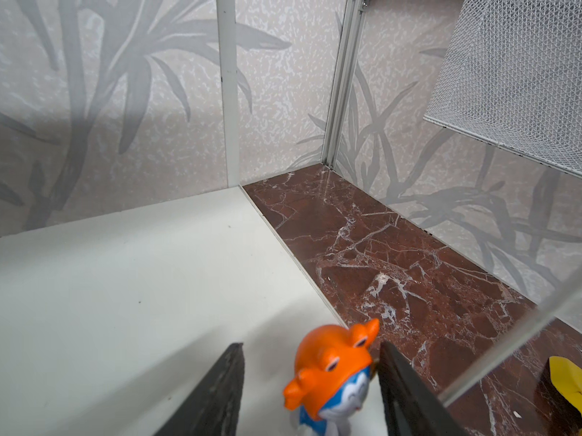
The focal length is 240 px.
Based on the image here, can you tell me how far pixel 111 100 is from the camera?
1.231 ft

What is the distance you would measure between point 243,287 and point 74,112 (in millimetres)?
380

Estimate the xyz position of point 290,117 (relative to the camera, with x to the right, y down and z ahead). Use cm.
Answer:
(0.2, -22.3, 58.2)

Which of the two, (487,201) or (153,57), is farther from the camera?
(487,201)

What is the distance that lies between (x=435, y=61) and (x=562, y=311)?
0.483 meters

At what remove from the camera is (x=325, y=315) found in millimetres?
138

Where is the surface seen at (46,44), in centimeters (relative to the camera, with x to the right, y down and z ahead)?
(-28.7, -19.2, 31.4)

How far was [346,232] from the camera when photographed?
45.0 cm

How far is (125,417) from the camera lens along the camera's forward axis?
0.331 feet

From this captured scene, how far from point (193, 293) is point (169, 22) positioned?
39.8cm

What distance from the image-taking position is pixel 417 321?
324 mm

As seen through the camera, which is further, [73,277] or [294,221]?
[294,221]

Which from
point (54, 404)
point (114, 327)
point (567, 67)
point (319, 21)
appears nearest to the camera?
point (54, 404)

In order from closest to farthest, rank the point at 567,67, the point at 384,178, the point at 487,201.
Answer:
the point at 567,67 → the point at 487,201 → the point at 384,178

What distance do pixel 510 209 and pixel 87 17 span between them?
68.9 cm

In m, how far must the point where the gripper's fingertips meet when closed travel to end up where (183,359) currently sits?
0.062

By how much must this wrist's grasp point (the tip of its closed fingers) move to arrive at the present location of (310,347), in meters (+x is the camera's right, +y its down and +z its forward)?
(0.000, -0.008, -0.008)

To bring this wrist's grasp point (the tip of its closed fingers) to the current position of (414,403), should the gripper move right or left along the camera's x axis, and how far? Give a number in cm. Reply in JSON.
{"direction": "right", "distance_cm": 2.5}

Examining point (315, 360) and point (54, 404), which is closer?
point (315, 360)

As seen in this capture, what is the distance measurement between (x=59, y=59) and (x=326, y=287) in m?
0.437

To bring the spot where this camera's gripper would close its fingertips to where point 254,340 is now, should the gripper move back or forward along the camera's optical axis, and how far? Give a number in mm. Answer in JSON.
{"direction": "forward", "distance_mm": 32}

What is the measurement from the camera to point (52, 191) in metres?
0.386

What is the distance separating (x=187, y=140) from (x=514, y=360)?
23.26 inches

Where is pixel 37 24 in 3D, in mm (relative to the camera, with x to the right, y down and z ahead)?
(-286, -206, 304)

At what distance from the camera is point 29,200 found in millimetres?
376

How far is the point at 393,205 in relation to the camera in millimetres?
602

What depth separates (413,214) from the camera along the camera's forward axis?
56.7 centimetres
